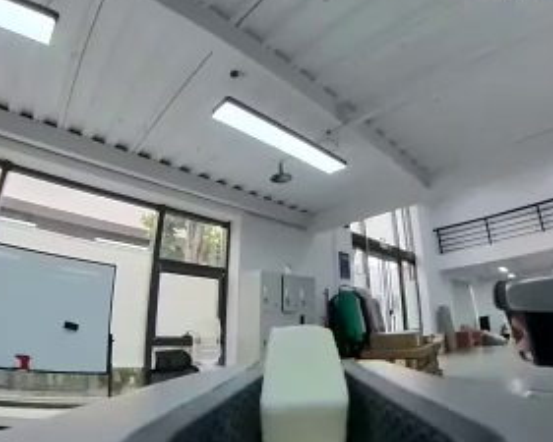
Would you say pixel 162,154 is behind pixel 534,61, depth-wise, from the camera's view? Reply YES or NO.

YES

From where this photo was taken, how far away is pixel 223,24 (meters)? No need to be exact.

1.5

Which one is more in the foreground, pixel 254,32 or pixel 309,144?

pixel 254,32

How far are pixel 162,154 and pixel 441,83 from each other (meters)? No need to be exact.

2.7

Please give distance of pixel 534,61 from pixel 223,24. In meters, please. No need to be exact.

2.2

